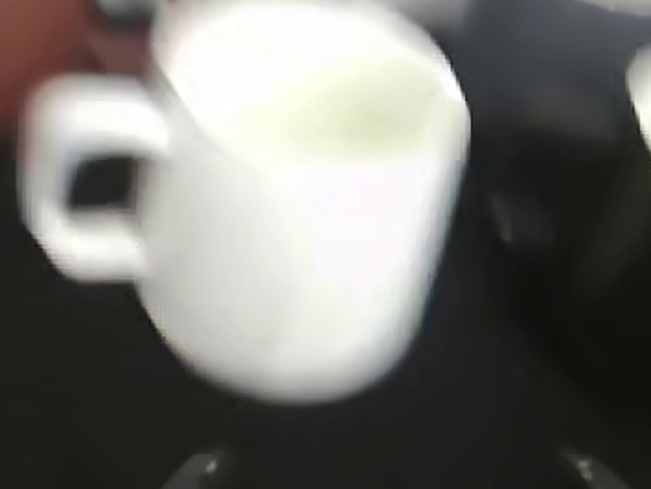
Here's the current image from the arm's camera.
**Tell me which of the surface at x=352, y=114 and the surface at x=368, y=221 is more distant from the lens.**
surface at x=352, y=114

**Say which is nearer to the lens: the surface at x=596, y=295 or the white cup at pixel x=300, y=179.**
white cup at pixel x=300, y=179

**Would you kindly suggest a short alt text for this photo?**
Blurry close-up of a white cup

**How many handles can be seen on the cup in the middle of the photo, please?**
Just one handle

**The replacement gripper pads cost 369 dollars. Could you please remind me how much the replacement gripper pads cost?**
The replacement gripper pads cost 369 dollars.

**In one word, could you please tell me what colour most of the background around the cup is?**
Black

